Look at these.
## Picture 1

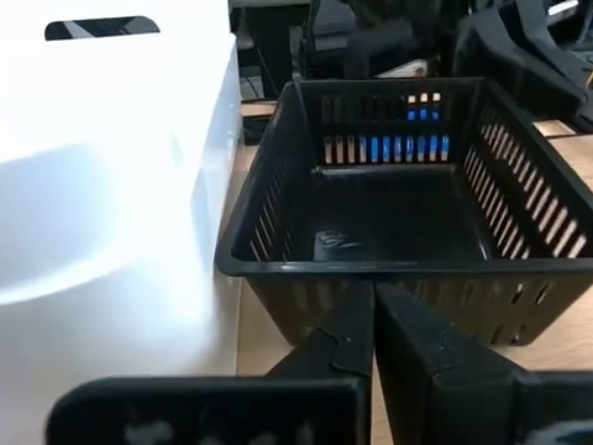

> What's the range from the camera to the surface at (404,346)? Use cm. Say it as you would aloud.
Seven centimetres
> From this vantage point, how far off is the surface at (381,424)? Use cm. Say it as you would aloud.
Thirteen centimetres
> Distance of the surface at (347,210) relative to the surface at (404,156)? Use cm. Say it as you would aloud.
Six centimetres
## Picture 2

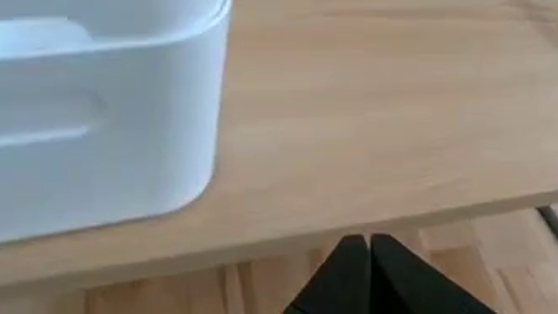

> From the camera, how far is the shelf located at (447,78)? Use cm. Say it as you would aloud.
Twenty-nine centimetres
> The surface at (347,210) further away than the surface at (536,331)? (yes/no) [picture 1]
Yes
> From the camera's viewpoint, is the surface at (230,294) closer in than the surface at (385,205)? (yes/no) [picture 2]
No
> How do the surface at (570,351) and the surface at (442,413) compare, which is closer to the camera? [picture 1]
The surface at (442,413)
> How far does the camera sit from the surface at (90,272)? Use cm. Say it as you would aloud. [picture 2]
Twenty centimetres
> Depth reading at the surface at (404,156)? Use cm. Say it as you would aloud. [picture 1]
Twenty-six centimetres
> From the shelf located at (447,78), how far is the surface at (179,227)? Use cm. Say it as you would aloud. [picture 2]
Sixteen centimetres
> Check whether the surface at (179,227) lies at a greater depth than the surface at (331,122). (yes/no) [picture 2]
No
